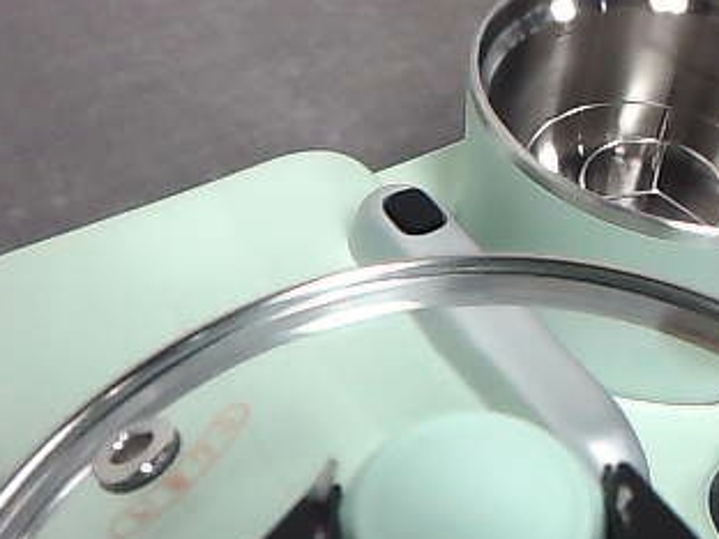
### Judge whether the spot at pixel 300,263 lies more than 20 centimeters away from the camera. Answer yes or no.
yes

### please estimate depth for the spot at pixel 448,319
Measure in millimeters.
roughly 347 millimeters

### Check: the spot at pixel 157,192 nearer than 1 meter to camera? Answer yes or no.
yes

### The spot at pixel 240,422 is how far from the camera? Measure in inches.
roughly 13.3 inches

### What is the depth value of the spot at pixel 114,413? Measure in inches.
roughly 7.2 inches

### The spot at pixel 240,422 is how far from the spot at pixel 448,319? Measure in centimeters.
roughly 7.4 centimeters

